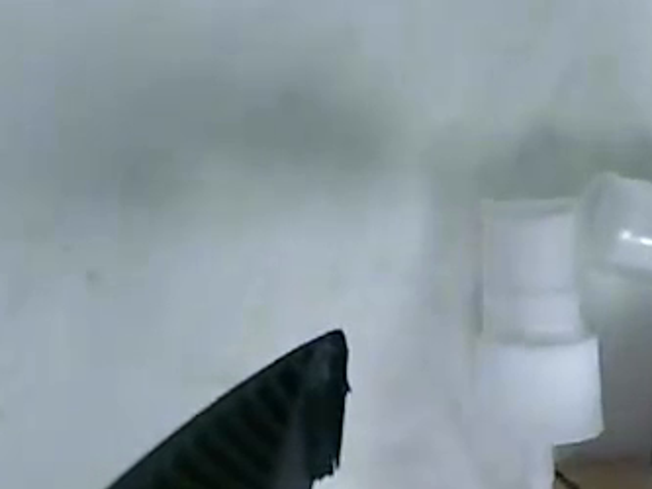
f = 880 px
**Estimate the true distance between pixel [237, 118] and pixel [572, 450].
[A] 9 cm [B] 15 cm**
A

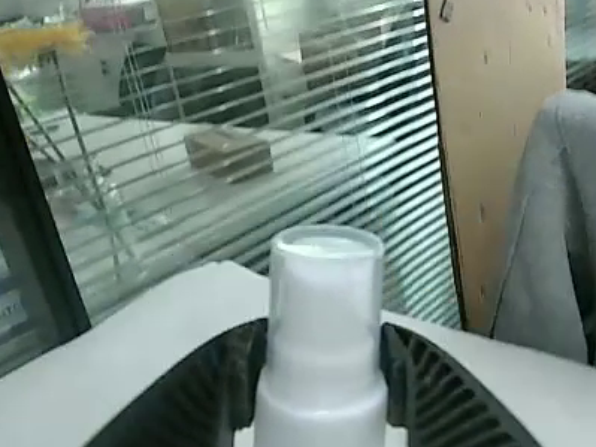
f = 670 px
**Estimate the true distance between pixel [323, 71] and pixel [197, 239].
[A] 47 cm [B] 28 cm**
B

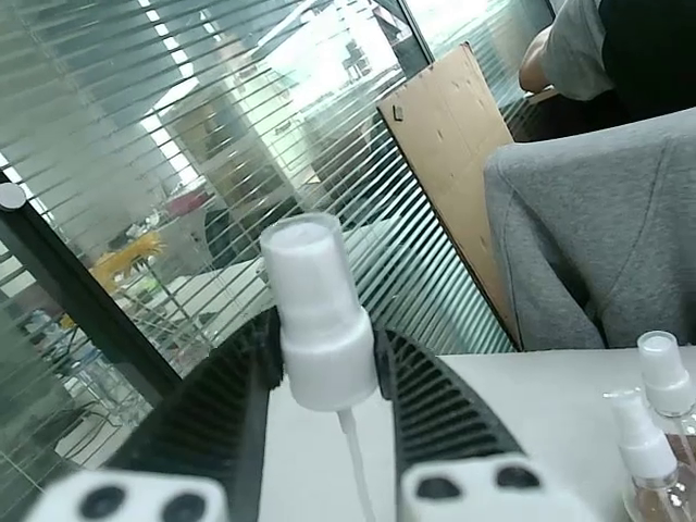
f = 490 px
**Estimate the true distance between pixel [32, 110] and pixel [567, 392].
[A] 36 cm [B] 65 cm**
B

